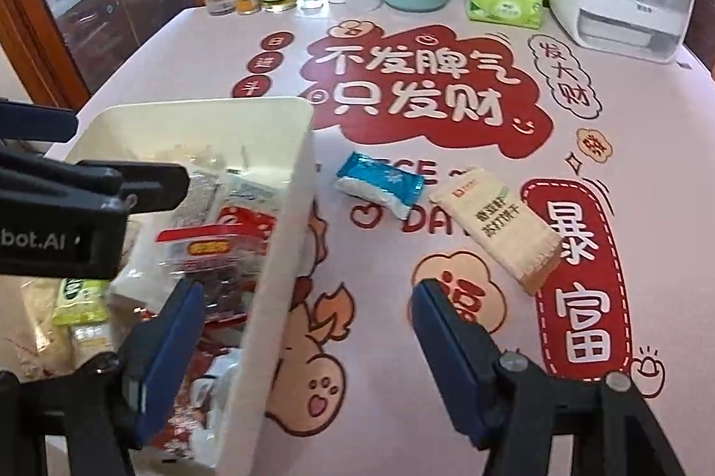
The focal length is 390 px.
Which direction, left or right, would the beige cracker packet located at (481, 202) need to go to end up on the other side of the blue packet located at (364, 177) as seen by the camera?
left
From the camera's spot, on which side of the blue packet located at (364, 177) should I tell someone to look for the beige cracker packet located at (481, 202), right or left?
right
